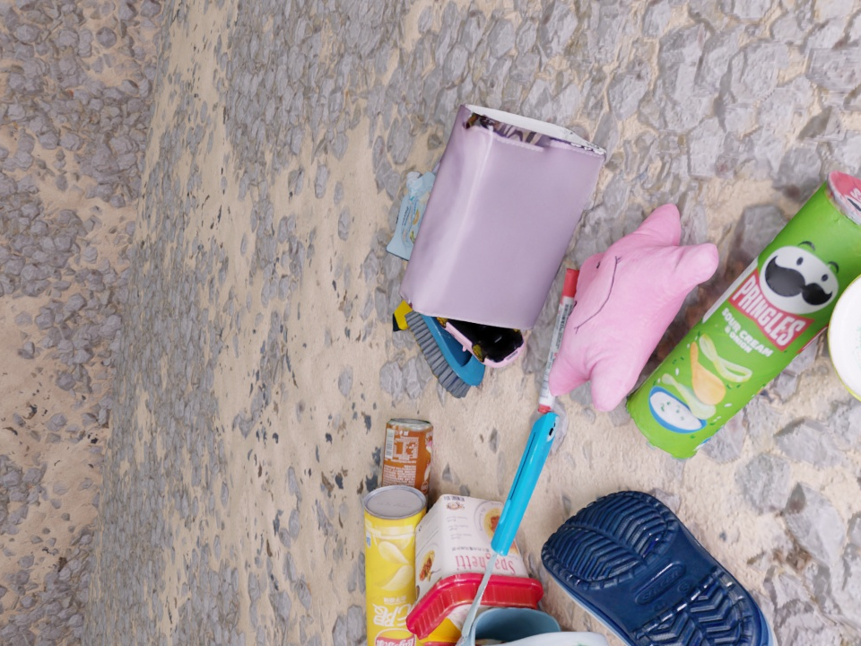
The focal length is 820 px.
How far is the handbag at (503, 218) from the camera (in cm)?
80.0
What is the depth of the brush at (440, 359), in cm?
93.6
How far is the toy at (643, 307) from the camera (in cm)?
69.7
